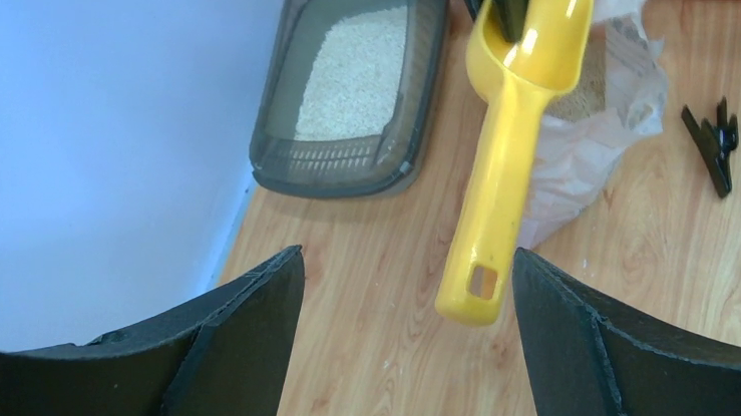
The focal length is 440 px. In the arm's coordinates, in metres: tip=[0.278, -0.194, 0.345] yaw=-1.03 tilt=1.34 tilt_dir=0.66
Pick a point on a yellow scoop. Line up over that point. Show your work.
Yellow scoop: at (526, 59)
Where the gripper would land: (440, 276)
Error right in the picture: about 0.041 m
Error up in the picture: about 0.118 m
Picture right, in the arm's axes = (cos(yaw), sin(yaw)) = (cos(-1.03), sin(-1.03)) = (0.515, -0.857)
Picture up, in the arm's axes = (-sin(yaw), cos(yaw)) = (0.857, 0.515)
Move = error right * picture right + error up * picture up = 0.041 * (0.515, -0.857) + 0.118 * (0.857, 0.515) = (0.122, 0.026) m
Goal = tip + move = (0.278, -0.194) + (0.122, 0.026) = (0.400, -0.168) m
Length of the move = sqrt(0.122^2 + 0.026^2) = 0.125 m
Lined up before moving (within 0.02 m)? 0.125 >= 0.02, so no
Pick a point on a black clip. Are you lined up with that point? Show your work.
Black clip: at (715, 139)
Where the gripper would land: (440, 276)
Error right in the picture: about 0.168 m
Error up in the picture: about 0.175 m
Picture right, in the arm's axes = (cos(yaw), sin(yaw)) = (cos(-1.03), sin(-1.03)) = (0.515, -0.857)
Picture up, in the arm's axes = (-sin(yaw), cos(yaw)) = (0.857, 0.515)
Move = error right * picture right + error up * picture up = 0.168 * (0.515, -0.857) + 0.175 * (0.857, 0.515) = (0.236, -0.054) m
Goal = tip + move = (0.278, -0.194) + (0.236, -0.054) = (0.514, -0.248) m
Length of the move = sqrt(0.236^2 + (-0.054)^2) = 0.242 m
Lined up (within 0.02 m)? 0.242 >= 0.02, so no
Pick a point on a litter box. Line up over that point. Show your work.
Litter box: at (349, 162)
Where the gripper would land: (440, 276)
Error right in the picture: about -0.203 m
Error up in the picture: about 0.213 m
Picture right, in the arm's axes = (cos(yaw), sin(yaw)) = (cos(-1.03), sin(-1.03)) = (0.515, -0.857)
Picture up, in the arm's axes = (-sin(yaw), cos(yaw)) = (0.857, 0.515)
Move = error right * picture right + error up * picture up = -0.203 * (0.515, -0.857) + 0.213 * (0.857, 0.515) = (0.078, 0.284) m
Goal = tip + move = (0.278, -0.194) + (0.078, 0.284) = (0.356, 0.090) m
Length of the move = sqrt(0.078^2 + 0.284^2) = 0.295 m
Lined up before moving (within 0.02 m)? 0.295 >= 0.02, so no
